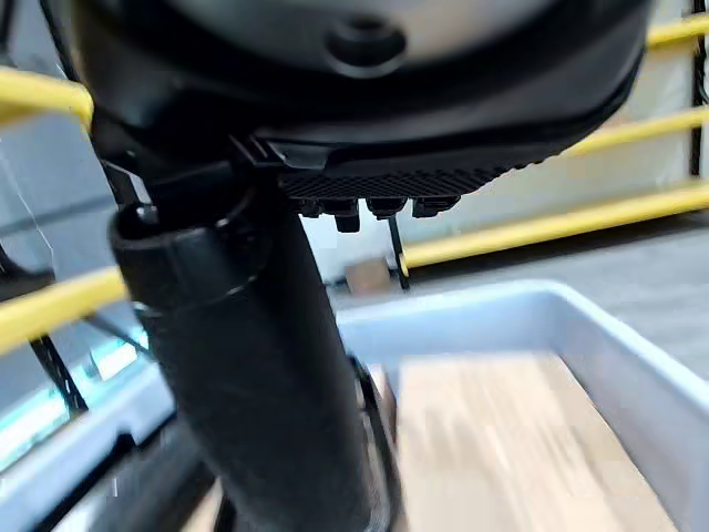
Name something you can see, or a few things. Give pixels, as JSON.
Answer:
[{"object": "cardboard", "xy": [497, 444]}]

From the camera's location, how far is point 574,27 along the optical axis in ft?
0.15

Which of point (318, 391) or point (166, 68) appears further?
point (318, 391)

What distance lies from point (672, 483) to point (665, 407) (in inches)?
1.67

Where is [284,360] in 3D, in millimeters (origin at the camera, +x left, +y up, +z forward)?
(13, -16, 63)

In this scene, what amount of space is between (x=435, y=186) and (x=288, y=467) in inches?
2.81

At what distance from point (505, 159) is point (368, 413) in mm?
143

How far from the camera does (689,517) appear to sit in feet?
0.57

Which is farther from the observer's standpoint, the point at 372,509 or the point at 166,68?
the point at 372,509

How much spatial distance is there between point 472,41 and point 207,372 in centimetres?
6.8

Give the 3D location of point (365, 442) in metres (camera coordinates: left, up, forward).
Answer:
(-0.003, -0.047, 0.093)

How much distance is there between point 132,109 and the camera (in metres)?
0.05

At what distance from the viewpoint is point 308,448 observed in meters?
0.07

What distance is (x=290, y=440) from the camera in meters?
0.07

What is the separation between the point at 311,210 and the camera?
0.296ft

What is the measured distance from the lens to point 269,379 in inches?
2.49

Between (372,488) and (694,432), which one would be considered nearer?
(372,488)

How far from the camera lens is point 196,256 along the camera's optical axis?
0.172 ft
